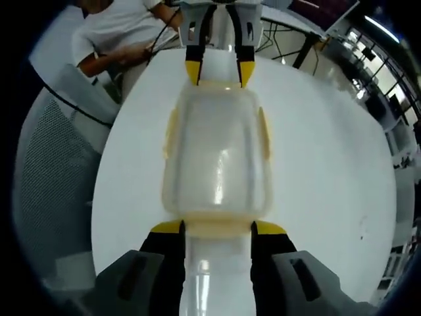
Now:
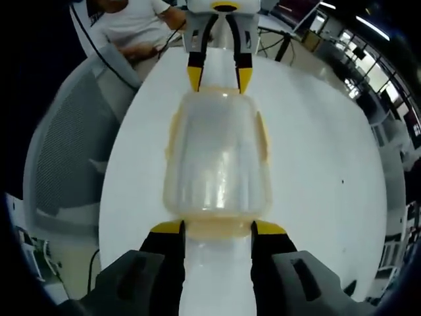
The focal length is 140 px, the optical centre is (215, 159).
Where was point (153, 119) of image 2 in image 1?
[130, 188]
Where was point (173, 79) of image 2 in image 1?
[157, 110]
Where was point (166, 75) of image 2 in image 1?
[148, 100]
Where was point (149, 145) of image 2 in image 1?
[131, 231]
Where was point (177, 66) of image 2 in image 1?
[166, 82]
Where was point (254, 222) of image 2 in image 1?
on the gripper
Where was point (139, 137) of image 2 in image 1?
[116, 214]
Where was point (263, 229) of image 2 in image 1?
on the gripper
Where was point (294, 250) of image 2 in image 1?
on the gripper
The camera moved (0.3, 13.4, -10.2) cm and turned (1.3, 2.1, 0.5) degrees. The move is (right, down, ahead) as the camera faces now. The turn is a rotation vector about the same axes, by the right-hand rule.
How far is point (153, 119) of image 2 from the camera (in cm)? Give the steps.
Same point in image 1: (130, 188)
Lens distortion: too large to triangulate
Depth ≈ 27.2 cm
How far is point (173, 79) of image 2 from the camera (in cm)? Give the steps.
Same point in image 1: (157, 110)
Lens distortion: too large to triangulate
Depth ≈ 32.3 cm
